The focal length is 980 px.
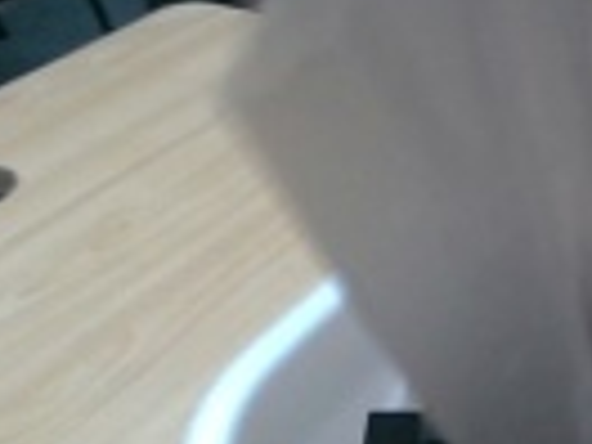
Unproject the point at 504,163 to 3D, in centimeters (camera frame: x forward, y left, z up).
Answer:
(8.4, -1.8, 0.5)

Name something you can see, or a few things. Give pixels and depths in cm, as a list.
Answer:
- plastic bag (482, 262): 8.4 cm

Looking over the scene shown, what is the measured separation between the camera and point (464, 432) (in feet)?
0.27

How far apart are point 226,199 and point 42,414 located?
154 millimetres

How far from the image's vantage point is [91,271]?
1.479ft

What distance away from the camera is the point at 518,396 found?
3.26 inches

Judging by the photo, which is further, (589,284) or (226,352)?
(226,352)

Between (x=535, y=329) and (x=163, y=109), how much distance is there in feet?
1.68

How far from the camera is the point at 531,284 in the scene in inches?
3.30

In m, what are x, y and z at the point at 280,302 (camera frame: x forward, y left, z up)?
(0.413, 0.005, -0.034)

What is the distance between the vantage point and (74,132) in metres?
0.57

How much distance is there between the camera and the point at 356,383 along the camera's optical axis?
0.14 meters

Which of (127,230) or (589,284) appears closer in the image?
(589,284)

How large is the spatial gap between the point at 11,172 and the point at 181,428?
0.23 metres

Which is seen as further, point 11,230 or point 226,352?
point 11,230

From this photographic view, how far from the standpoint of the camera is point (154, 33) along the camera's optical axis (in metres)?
0.68

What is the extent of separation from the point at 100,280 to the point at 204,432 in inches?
12.85

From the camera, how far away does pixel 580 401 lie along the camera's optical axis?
0.08 meters
